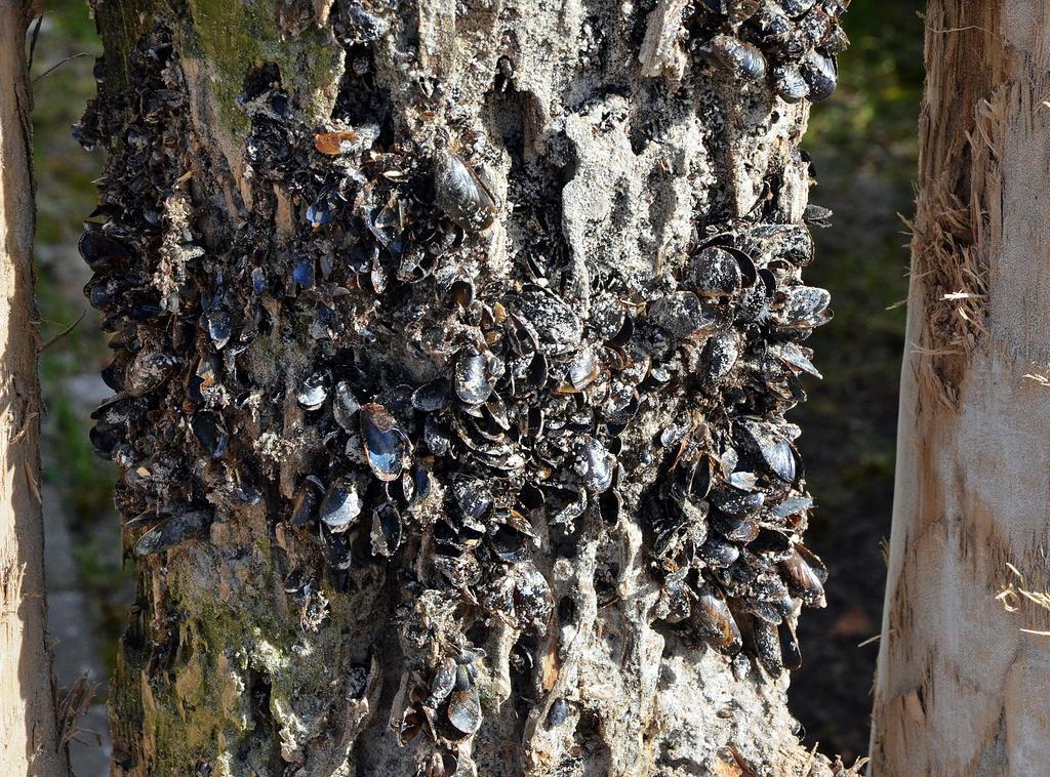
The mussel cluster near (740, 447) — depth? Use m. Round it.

About 0.69 meters from the camera.

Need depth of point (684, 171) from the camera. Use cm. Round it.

65 centimeters or so.

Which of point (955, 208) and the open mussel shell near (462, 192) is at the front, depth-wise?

The open mussel shell near (462, 192) is closest.

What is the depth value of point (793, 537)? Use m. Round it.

Maybe 0.72 meters.

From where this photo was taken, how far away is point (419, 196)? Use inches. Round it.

Maybe 24 inches.

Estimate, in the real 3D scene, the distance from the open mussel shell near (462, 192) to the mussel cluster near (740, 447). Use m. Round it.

I get 0.18 meters.

